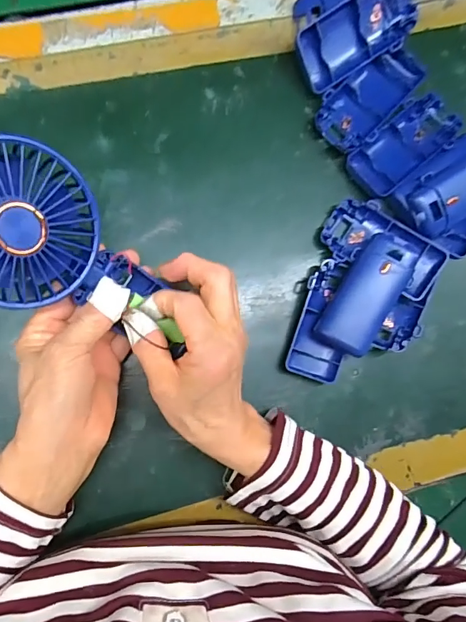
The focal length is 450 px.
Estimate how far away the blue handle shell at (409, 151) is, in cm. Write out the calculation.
Edges: (355, 182), (444, 109)
Physical size ≈ 9.3 cm
Size in the image = √((444 − 355)² + (182 − 109)²) = 115 px
Depth = focal length × physical size ÷ size in the image = 450 × 9.3 ÷ 115 = 36.4 cm
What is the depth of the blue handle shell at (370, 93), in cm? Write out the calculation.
Edges: (321, 137), (412, 57)
Physical size ≈ 9.6 cm
Size in the image = √((412 − 321)² + (137 − 57)²) = 121 px
Depth = focal length × physical size ÷ size in the image = 450 × 9.6 ÷ 121 = 35.7 cm
